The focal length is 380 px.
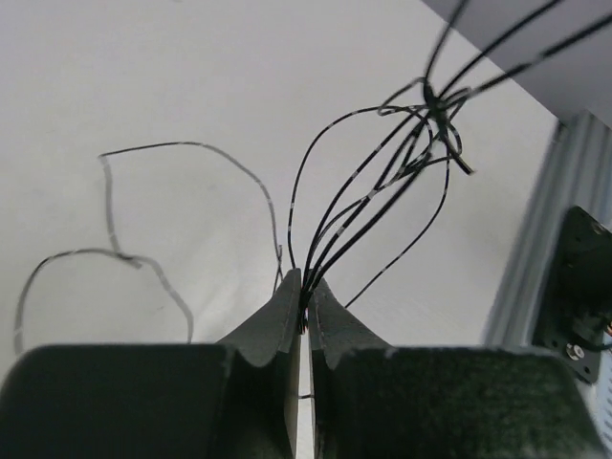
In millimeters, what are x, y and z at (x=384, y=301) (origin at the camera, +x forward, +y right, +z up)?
(308, 72, -53)

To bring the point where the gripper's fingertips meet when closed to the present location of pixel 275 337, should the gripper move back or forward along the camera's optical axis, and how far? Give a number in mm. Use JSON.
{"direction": "back", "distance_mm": 67}

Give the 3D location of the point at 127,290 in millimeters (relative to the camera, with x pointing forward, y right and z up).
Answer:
(248, -111, -35)

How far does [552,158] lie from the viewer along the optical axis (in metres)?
0.48

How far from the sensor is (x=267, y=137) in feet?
1.09

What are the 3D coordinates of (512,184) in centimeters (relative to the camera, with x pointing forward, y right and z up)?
(42.3, 24.8, 6.2)

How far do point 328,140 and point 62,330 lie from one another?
0.852 feet

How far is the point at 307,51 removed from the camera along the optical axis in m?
0.40

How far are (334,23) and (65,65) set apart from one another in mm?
284

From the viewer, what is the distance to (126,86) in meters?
0.31

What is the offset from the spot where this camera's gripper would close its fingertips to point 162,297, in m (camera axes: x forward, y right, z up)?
(0.104, -0.089, -0.023)

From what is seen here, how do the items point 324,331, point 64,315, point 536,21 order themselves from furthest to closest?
point 536,21
point 64,315
point 324,331

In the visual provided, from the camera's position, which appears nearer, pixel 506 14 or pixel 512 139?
pixel 512 139

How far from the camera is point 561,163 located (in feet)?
1.58

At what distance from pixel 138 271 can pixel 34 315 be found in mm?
62

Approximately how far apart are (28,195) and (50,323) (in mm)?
89

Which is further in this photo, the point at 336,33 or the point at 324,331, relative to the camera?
the point at 336,33

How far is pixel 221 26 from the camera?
36.8cm

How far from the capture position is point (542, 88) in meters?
0.56

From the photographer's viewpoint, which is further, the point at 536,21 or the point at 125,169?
the point at 536,21

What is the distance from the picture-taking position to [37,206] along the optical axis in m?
0.25

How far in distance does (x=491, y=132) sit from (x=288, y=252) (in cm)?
31.8

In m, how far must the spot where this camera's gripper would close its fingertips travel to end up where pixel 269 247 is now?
0.14

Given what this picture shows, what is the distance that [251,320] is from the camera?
0.09m

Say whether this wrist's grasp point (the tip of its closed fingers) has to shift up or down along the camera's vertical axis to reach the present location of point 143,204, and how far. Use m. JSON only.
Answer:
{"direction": "up", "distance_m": 0.041}

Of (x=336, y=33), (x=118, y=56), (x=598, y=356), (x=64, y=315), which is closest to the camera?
(x=64, y=315)

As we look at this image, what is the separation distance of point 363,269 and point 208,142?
0.17 metres
